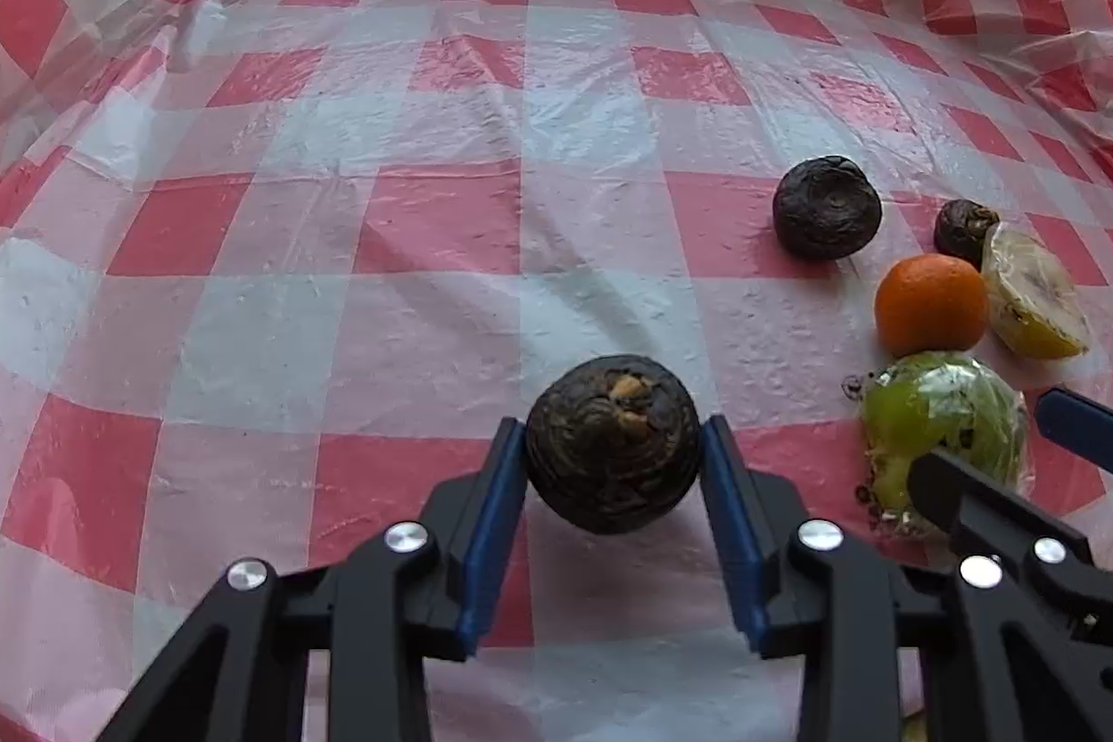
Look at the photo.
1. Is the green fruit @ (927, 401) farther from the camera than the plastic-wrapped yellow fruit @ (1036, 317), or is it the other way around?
Probably the plastic-wrapped yellow fruit.
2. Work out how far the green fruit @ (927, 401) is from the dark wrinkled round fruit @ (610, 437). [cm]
~8.7 cm
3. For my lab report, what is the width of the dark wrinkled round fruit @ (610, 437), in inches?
Looks like 1.5 in.
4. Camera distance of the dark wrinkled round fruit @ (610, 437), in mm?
Depth: 105 mm.
